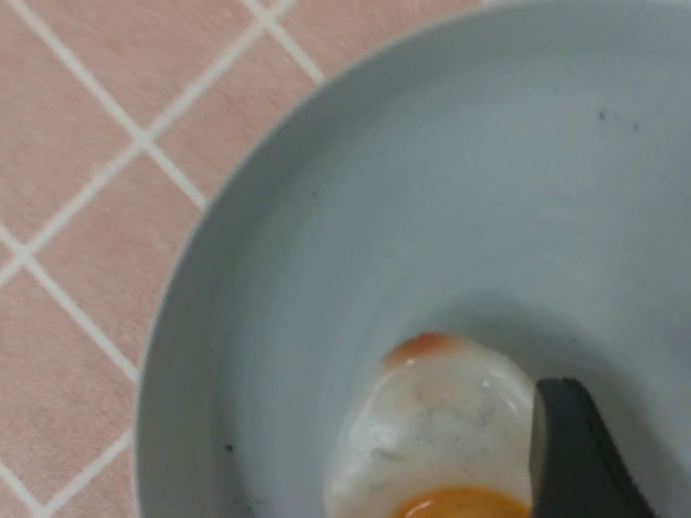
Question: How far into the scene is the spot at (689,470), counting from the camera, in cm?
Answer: approximately 15.5 centimeters

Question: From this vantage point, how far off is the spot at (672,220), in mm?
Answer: approximately 155 millimeters

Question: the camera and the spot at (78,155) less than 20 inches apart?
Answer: yes

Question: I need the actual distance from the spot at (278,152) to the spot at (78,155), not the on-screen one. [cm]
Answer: approximately 5.1 centimeters

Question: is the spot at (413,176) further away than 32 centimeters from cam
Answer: no

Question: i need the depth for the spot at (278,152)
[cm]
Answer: approximately 15.2 centimeters

